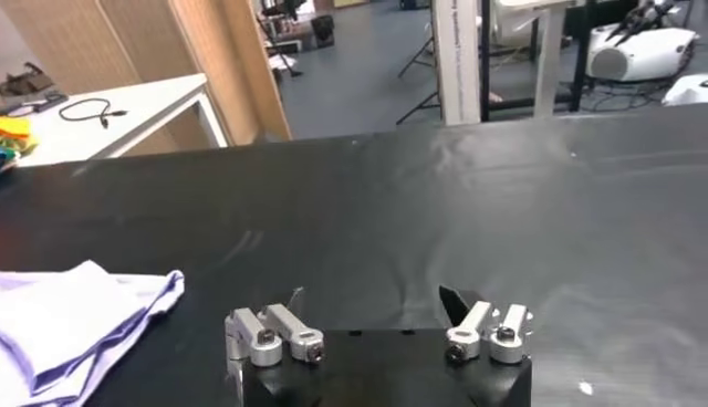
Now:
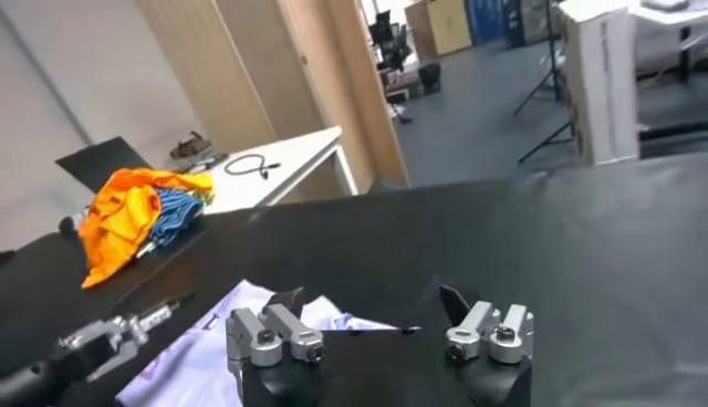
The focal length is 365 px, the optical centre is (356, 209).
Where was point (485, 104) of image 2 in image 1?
[373, 63]
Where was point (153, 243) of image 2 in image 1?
out of view
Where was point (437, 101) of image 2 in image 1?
[329, 55]
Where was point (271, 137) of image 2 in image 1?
[132, 79]
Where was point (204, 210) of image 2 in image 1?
[17, 162]
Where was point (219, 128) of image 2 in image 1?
[64, 64]
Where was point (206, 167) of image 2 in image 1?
[34, 109]
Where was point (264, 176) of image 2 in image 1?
[104, 124]
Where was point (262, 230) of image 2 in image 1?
[87, 186]
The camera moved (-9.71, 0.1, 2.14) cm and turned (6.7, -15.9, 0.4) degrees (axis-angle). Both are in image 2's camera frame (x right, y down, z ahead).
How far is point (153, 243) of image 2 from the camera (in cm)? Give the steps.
Match in image 1: out of view, so can't triangulate
Depth ≈ 86.5 cm
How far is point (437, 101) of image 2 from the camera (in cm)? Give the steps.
Match in image 1: (329, 55)
Lens distortion: small
Without the rotation = (329, 55) rotated by (-6.7, 15.9, -0.4) degrees = (430, 101)
Disparity in x = 430 - 437 = -7 px, too small to triangulate
Depth ≈ 443.1 cm
